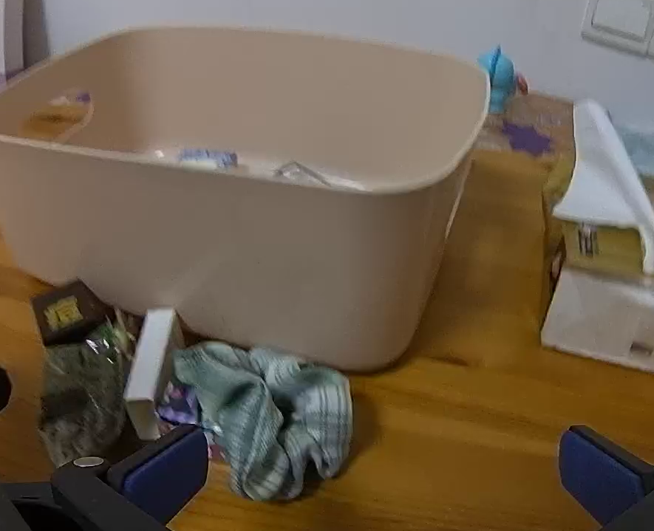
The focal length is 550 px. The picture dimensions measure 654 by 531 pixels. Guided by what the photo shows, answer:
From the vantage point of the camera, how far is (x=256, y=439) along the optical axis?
0.667 ft

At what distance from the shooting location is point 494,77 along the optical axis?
0.537m

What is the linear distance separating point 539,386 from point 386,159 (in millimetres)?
200

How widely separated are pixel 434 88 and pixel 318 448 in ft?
0.813

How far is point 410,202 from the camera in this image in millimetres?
205

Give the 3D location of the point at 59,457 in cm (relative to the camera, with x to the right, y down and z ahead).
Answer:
(-12.6, 8.5, 22.4)

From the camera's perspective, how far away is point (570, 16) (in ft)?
1.848

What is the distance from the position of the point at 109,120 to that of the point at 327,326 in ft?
0.926

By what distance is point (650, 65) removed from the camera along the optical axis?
0.563 meters

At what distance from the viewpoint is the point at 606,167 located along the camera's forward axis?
0.315 meters

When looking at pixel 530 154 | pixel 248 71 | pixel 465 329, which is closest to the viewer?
pixel 465 329

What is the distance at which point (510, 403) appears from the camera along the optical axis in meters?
0.267

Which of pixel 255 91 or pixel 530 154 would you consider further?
pixel 530 154

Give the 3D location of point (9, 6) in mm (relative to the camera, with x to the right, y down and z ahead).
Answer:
(-482, -388, 657)

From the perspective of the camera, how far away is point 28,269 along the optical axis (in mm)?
324

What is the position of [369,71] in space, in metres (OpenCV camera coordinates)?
(0.027, -0.135, 0.367)

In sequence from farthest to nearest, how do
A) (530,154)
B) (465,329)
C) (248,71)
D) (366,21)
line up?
(366,21), (530,154), (248,71), (465,329)

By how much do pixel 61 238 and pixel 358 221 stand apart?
17.1cm

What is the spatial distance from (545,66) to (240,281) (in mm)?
537

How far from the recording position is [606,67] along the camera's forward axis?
58.5 centimetres

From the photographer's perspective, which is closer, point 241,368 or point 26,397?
point 241,368

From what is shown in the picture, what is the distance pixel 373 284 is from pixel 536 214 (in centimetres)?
23.4
